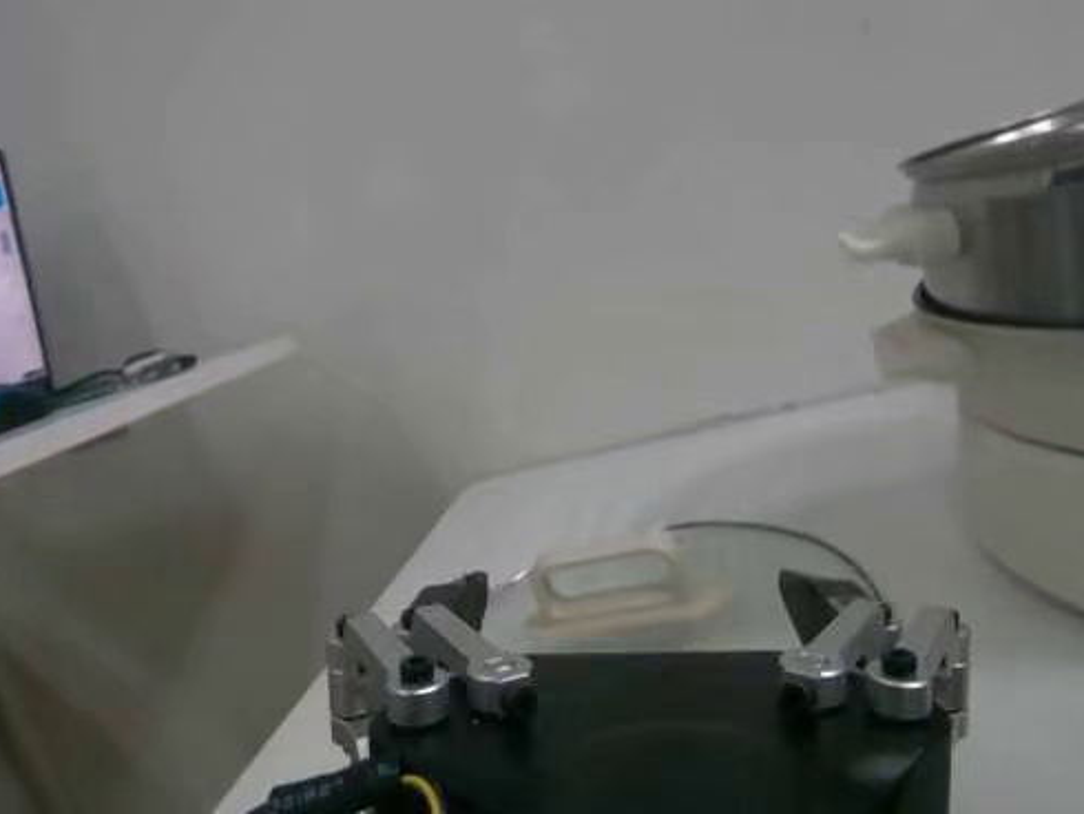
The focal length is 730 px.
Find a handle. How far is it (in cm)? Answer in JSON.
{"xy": [912, 235], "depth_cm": 33.3}
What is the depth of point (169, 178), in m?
0.77
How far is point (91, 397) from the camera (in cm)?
59.1
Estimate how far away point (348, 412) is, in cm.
81.1
